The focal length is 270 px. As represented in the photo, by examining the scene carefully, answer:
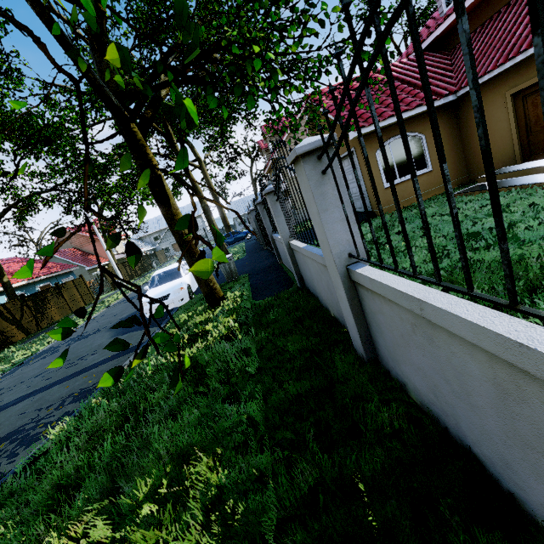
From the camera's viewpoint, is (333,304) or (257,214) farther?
(257,214)

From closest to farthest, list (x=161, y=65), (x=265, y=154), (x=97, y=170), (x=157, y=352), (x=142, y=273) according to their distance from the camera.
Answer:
1. (x=157, y=352)
2. (x=161, y=65)
3. (x=97, y=170)
4. (x=265, y=154)
5. (x=142, y=273)

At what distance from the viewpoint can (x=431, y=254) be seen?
61.1 inches

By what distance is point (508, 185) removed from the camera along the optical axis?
7.38 metres

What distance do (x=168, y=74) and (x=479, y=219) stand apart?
21.3 feet

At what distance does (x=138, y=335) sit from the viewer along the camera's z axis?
8.43m

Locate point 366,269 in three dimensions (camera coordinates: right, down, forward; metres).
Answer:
(0.92, -0.03, 2.63)

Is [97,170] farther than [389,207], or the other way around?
[97,170]

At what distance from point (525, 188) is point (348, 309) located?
7185 millimetres

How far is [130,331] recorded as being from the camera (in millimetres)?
9219

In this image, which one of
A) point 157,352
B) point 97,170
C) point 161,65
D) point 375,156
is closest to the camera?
point 157,352

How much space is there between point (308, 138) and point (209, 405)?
3.34 metres

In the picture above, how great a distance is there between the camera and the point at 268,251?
48.4 feet

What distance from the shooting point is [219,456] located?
264cm

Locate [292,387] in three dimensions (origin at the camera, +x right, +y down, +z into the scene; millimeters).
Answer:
(256, 1416, 3344)

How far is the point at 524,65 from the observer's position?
25.1 feet

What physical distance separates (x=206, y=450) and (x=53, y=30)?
168 inches

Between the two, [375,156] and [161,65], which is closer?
[161,65]

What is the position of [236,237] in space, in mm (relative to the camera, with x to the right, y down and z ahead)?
(-3668, -3579, 28281)

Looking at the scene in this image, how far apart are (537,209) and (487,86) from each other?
633 cm

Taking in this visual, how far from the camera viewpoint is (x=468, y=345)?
1.46 metres

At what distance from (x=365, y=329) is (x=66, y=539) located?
3.46m

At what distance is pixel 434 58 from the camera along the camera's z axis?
1169cm
